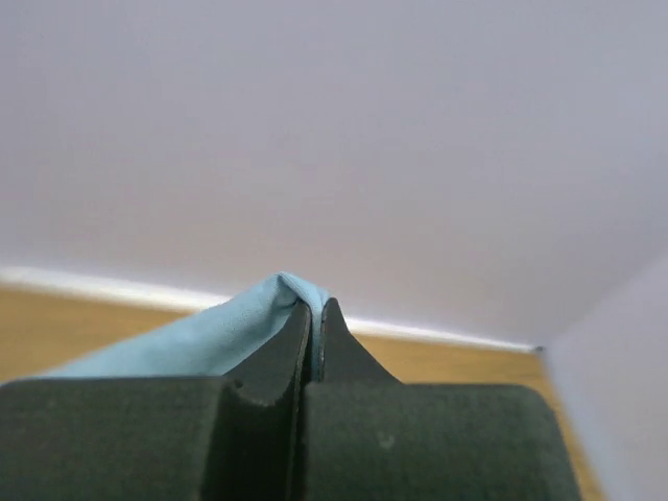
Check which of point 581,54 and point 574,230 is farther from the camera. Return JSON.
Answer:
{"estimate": "point 574,230"}
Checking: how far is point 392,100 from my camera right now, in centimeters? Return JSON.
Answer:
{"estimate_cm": 52.5}
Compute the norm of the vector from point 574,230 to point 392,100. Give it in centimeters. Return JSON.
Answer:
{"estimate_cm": 43.2}
